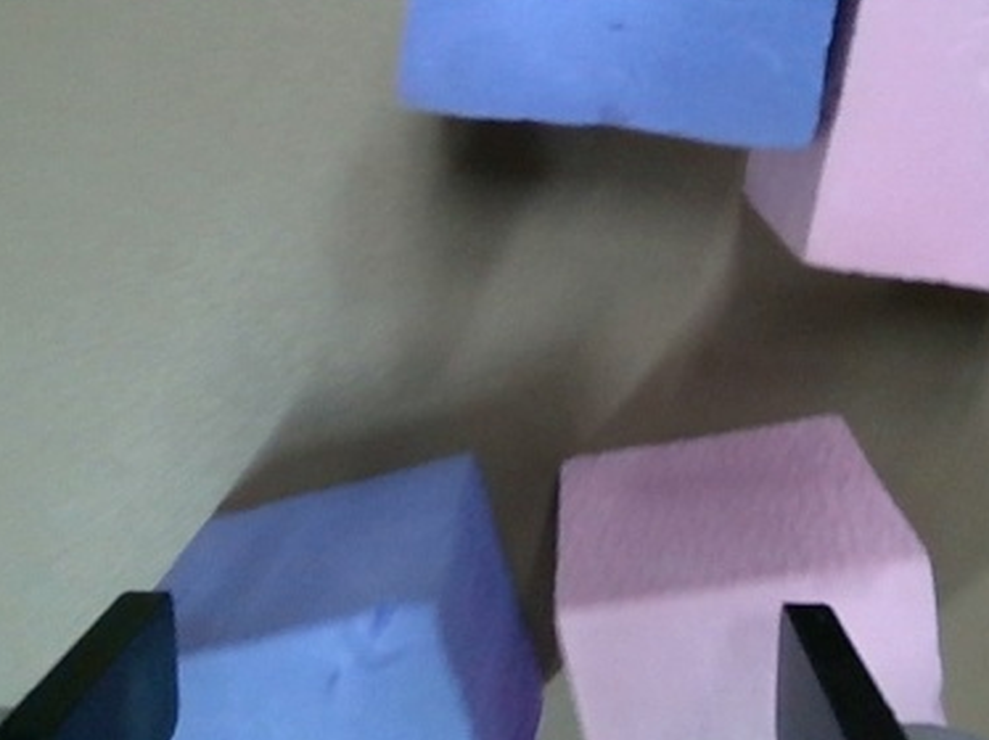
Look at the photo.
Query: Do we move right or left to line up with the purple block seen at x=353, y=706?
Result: Aligning the TCP with the purple block seen at x=353, y=706 requires a shift to the left.
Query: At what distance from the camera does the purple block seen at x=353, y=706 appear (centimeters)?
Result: Seen from the camera, the purple block seen at x=353, y=706 lies at a depth of 16.5 centimeters.
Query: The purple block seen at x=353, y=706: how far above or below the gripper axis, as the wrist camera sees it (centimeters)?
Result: The TCP, moving up or down in the tool frame to center on the purple block seen at x=353, y=706, needs to go 0.9 centimeters down.
